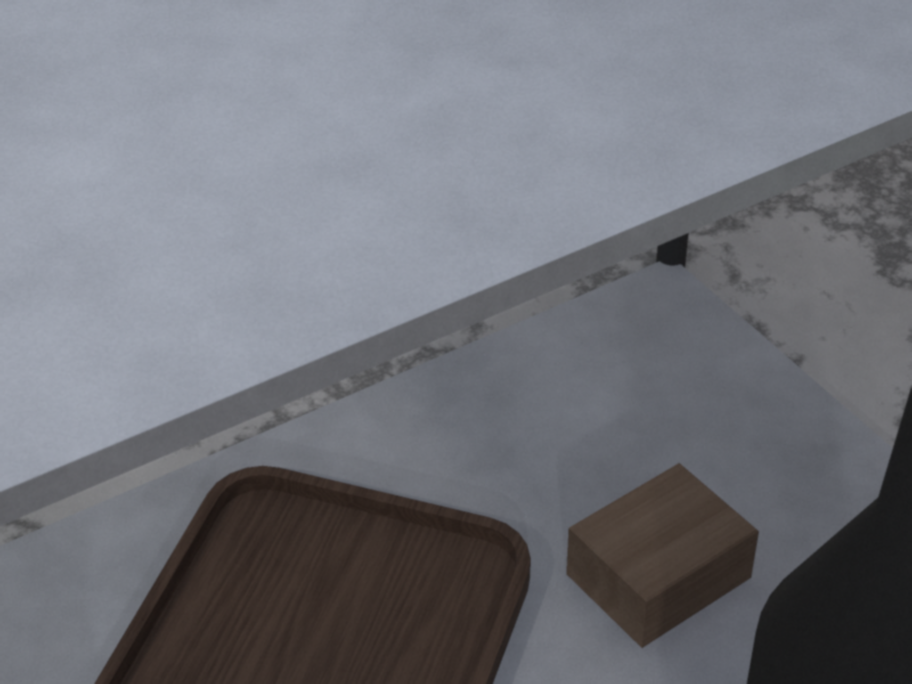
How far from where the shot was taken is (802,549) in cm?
67.2

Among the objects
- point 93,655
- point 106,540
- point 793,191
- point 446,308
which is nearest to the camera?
point 446,308

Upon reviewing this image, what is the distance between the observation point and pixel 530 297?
331 millimetres

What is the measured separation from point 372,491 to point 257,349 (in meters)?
0.379

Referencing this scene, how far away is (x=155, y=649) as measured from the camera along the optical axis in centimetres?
63.6

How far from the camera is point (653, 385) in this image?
0.746m

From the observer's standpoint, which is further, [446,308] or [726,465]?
[726,465]

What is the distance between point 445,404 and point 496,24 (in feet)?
1.178

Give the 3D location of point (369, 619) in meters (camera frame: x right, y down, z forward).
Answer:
(-0.034, 0.110, 0.645)

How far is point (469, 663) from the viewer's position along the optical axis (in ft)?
2.062

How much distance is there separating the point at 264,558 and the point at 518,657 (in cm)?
11.4

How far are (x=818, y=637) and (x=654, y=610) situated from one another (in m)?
0.234

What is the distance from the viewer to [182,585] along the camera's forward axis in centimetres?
65.9

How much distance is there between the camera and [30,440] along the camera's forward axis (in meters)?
0.293

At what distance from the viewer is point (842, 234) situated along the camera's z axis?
2.751ft

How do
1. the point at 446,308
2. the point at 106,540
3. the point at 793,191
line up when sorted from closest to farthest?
the point at 446,308
the point at 106,540
the point at 793,191

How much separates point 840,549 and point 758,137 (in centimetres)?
10.4

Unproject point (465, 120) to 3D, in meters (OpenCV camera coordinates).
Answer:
(0.002, -0.050, 0.366)

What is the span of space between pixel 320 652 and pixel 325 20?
0.309 meters

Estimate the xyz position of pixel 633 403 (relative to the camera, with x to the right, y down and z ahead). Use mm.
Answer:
(80, 28, 737)

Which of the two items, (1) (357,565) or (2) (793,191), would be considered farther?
(2) (793,191)

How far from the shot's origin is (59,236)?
0.337 meters

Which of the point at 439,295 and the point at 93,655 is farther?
the point at 93,655
